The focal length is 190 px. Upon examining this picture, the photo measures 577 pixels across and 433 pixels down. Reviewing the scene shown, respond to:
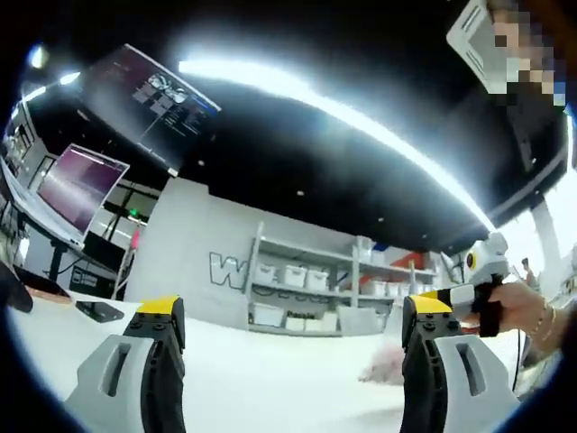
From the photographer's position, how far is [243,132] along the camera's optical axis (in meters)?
2.136

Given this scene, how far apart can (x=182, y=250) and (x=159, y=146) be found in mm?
2378

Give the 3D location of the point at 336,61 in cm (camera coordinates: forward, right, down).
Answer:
(135.3, 43.2, -146.5)

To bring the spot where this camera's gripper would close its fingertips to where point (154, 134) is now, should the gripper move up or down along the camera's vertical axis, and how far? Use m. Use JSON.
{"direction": "up", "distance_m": 0.288}

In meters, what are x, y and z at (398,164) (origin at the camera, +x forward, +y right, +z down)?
(2.266, 1.457, -0.696)

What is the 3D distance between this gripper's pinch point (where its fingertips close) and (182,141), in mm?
572

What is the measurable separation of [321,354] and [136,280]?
100.57 inches

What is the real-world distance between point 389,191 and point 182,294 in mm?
3401

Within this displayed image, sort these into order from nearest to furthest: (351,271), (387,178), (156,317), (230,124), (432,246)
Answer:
(156,317)
(230,124)
(387,178)
(351,271)
(432,246)

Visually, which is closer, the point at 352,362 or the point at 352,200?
the point at 352,362

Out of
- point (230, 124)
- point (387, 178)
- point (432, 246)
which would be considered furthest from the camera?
point (432, 246)

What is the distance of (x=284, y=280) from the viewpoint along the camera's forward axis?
228.0cm

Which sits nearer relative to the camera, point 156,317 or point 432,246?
point 156,317

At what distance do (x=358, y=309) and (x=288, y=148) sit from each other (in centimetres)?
196.0

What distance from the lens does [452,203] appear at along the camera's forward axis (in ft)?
8.767

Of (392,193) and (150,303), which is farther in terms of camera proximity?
(392,193)

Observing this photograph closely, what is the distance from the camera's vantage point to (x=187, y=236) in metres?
2.491

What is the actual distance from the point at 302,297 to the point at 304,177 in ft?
6.085

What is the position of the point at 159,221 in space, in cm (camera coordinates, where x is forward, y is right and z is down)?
(234.4, -195.5, 8.7)

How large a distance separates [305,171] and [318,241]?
1427 millimetres

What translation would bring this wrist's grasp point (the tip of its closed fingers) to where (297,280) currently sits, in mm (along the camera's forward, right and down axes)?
(2189, 84, 771)

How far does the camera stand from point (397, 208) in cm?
299.3

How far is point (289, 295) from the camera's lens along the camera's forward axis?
2.805 m

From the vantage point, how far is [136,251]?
1.988 meters

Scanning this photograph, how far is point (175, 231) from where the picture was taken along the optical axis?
242.7cm

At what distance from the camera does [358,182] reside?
8.649 feet

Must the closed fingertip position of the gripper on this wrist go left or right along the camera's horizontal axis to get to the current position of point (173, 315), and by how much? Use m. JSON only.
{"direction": "left", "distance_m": 0.058}
